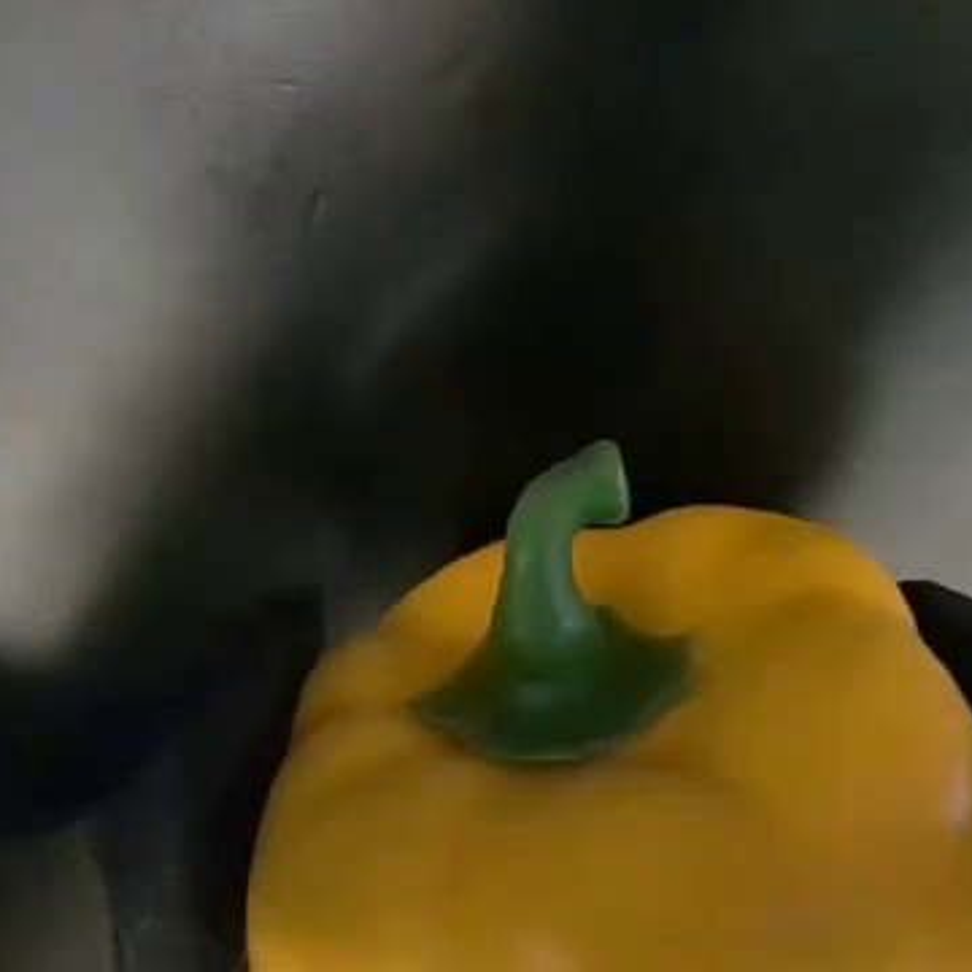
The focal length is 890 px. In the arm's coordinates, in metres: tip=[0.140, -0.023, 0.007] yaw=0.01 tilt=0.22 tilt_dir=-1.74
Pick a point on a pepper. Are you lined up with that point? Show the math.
Pepper: at (662, 781)
Going straight down, the gripper lands at: (628, 547)
Gap right in the picture ≈ 0.000 m
Gap up in the picture ≈ 0.017 m (measured parallel to the ground, though from here the point appears below the landing spot)
Picture right, in the arm's axes = (cos(yaw), sin(yaw)) = (cos(0.01), sin(0.01)) = (1.000, 0.010)
Picture up, in the arm's axes = (-sin(yaw), cos(yaw)) = (-0.010, 1.000)
Move = gap right · picture right + gap up · picture up = 0.000 · (1.000, 0.010) + 0.017 · (-0.010, 1.000) = (0.000, 0.017) m
Goal = tip + move = (0.140, -0.023) + (0.000, 0.017) = (0.140, -0.006) m
Distance to move = √(0.000² + 0.017²) = 0.017 m
Lined up (within 0.02 m)? 0.017 < 0.02, so yes
